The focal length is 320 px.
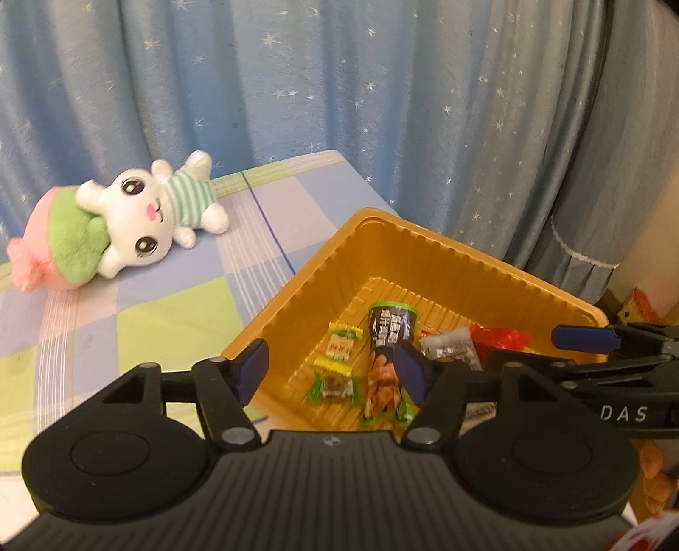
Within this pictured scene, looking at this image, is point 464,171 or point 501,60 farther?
point 464,171

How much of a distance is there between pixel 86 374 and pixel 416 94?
789mm

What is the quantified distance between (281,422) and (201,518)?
152 mm

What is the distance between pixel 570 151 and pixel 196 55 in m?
1.10

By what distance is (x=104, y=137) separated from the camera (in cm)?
37.6

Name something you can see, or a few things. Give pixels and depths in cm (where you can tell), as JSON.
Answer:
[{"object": "red packet", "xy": [503, 337], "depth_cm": 23.3}, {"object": "blue star-patterned curtain", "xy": [382, 106], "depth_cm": 65.1}, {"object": "orange plastic tray", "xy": [425, 254], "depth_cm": 29.1}, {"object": "clear silver packet", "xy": [452, 348]}, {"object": "checked cloth", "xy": [149, 314], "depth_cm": 31.4}, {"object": "white plush rabbit", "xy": [149, 216], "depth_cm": 32.6}]

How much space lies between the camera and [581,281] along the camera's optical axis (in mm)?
931

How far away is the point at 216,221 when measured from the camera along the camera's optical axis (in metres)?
0.38

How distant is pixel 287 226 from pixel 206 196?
0.380 feet

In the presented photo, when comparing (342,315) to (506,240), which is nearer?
(342,315)

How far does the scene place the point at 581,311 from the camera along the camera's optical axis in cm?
21.6

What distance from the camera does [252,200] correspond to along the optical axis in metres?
0.45

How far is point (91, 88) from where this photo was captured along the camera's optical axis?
311 millimetres

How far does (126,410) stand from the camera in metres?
0.06

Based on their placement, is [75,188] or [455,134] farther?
[455,134]

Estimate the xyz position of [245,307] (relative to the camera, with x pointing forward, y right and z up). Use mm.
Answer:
(320, -90, -41)

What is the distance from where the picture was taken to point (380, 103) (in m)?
0.64

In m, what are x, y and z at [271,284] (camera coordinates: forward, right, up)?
(0.341, -0.065, -0.017)
